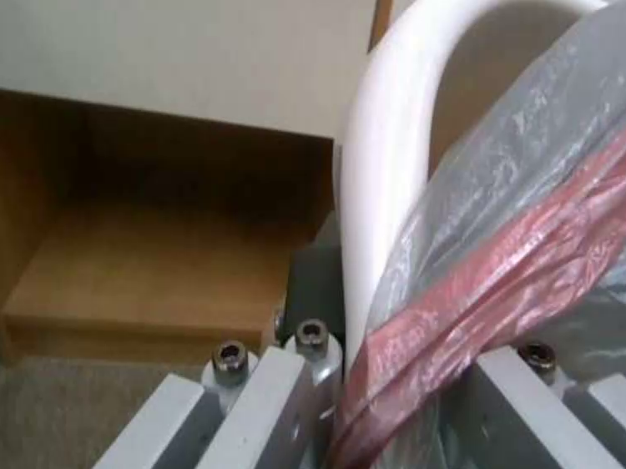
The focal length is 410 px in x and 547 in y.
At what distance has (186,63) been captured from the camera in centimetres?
35.2

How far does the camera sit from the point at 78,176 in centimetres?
64.8

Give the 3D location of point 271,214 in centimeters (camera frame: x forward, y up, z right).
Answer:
(68.3, 2.5, -6.9)

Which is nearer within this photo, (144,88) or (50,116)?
(144,88)

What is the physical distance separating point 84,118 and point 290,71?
451 mm

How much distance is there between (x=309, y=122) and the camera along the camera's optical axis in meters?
0.386

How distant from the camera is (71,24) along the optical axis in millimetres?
331

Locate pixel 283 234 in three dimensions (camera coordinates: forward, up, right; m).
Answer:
(0.655, 0.001, -0.047)

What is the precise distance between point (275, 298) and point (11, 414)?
0.318 metres

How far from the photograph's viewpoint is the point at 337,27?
350 mm

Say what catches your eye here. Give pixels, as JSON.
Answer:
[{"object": "trash can", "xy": [393, 139]}]

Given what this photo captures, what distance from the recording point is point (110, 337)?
50.4 centimetres

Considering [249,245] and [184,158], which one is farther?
[184,158]

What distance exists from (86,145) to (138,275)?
24.0cm

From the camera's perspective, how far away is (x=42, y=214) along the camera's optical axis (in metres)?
0.539

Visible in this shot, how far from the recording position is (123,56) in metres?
0.345

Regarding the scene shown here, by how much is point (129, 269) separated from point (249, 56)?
1.023ft
